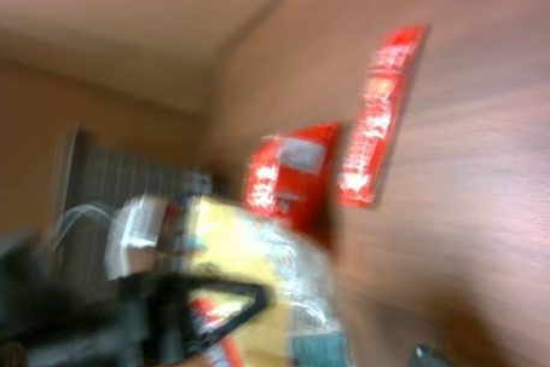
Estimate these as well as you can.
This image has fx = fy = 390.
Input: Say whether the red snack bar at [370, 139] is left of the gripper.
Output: nope
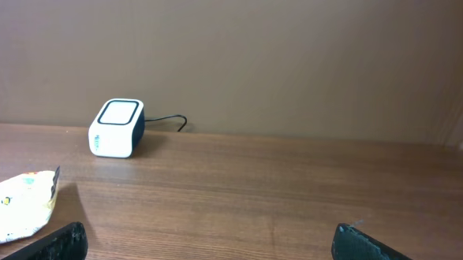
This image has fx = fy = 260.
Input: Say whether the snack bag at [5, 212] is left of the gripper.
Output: yep
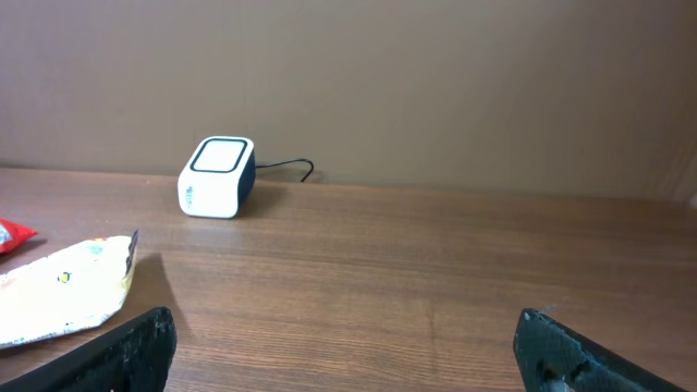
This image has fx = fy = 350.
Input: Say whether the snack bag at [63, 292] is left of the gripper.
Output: yep
